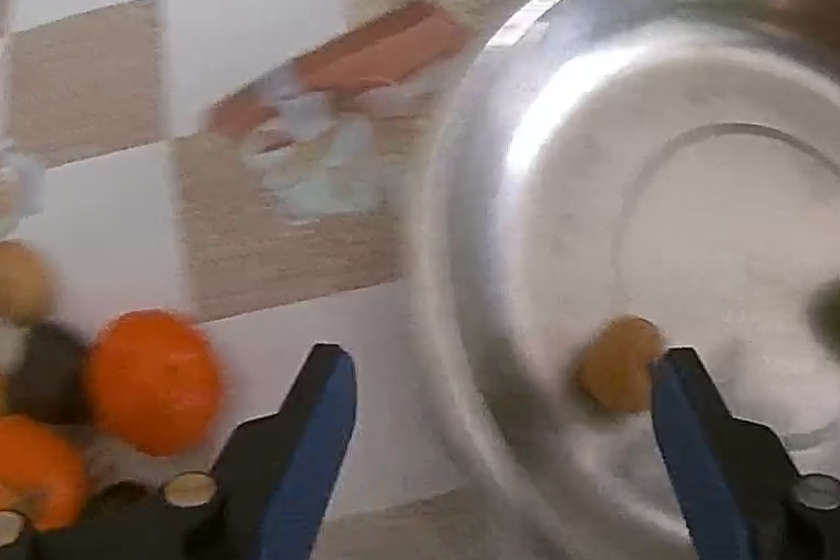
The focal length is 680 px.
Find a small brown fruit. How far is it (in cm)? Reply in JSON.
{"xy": [616, 362], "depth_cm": 17.3}
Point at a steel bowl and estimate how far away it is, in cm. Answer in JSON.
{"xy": [691, 133], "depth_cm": 22.8}
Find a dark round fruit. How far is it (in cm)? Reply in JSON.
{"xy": [44, 387], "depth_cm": 14.3}
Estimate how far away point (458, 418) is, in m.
0.147
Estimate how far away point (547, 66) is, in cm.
21.2
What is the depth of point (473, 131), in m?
0.186
